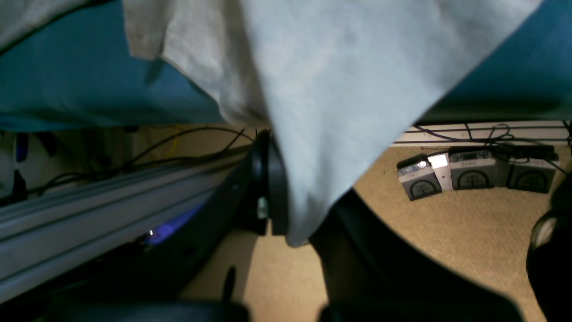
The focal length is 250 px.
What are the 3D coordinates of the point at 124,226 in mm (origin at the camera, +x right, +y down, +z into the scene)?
(-166, 66, 250)

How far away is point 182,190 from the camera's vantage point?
1.054ft

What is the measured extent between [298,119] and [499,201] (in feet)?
2.820

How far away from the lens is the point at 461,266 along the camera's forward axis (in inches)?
29.96

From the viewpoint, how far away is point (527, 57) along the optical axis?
7.9cm

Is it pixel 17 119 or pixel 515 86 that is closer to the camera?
pixel 515 86

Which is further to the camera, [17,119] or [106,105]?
[17,119]

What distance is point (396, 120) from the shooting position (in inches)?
3.37

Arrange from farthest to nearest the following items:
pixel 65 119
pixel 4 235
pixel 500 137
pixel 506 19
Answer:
pixel 500 137
pixel 65 119
pixel 4 235
pixel 506 19

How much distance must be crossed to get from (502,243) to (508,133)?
0.324 m

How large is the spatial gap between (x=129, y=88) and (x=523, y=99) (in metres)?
0.226

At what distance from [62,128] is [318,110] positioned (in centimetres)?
36.1

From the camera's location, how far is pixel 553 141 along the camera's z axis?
0.599 metres

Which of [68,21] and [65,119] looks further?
[65,119]

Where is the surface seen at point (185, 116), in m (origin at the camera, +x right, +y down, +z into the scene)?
(-0.076, -0.034, 0.185)

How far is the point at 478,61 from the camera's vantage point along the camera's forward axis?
0.270ft

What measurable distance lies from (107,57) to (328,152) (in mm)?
196

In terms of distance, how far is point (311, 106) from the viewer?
3.54 inches

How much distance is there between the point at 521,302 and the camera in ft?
2.326

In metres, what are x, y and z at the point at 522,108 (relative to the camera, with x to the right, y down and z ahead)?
(0.089, -0.020, 0.091)

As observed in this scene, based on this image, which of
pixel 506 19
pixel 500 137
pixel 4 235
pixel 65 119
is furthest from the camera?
pixel 500 137

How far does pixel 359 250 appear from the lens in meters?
0.059

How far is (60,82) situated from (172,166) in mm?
145
